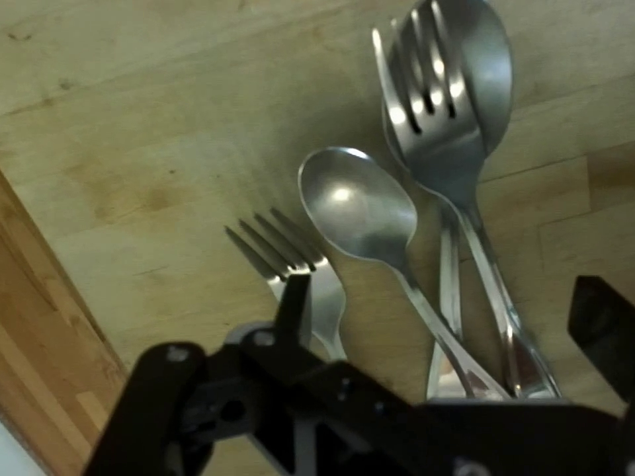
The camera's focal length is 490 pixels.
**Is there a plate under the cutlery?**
No, there isn't.

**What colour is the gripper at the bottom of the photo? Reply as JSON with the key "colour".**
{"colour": "black"}

**Check whether the distance from the camera to the smaller spoon near (357, 205) exceeds 10 centimetres. Answer yes or no.**
yes

**Answer this for the image: the spot at (187, 377) closer to the camera than the large spoon near (493, 66)? Answer yes or no.**
yes

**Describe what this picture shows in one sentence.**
Metal forks and spoons lie on a wooden surface, with parts of a black gripper in the foreground.

**Let me know the depth of the spot at (481, 295). In cm, please. Roughly is fine. Say it as you would aloud.**
nineteen centimetres

